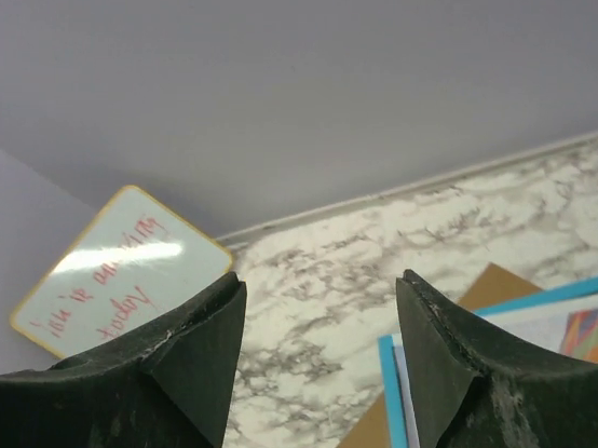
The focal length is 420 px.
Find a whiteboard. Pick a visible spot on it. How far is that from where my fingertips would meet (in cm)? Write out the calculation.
Where the fingertips would meet: at (319, 280), depth: about 14.9 cm
Whiteboard: at (139, 261), depth: about 87.0 cm
Forward = object depth - fingertip depth = 87.0 - 14.9 = 72.1 cm
Right of the fingertips: about -39.9 cm
Down from the fingertips: about 5.8 cm
Total distance = sqrt(forward^2 + right^2 + down^2) = sqrt(72.1^2 + (-39.9)^2 + 5.8^2) = 82.6 cm
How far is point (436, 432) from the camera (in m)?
0.088
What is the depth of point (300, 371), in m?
0.704
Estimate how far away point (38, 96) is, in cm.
74.4
